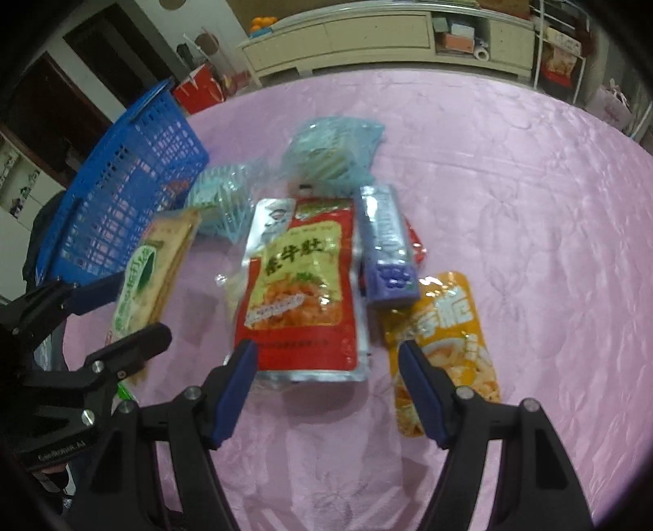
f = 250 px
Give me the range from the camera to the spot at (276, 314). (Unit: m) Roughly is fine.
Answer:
0.13
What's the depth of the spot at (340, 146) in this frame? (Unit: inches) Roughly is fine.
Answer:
6
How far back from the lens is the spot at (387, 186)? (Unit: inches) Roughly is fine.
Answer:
6
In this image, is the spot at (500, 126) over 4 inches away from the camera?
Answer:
yes
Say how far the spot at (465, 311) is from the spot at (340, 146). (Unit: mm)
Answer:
136
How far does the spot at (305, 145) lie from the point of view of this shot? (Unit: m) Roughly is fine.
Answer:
0.17
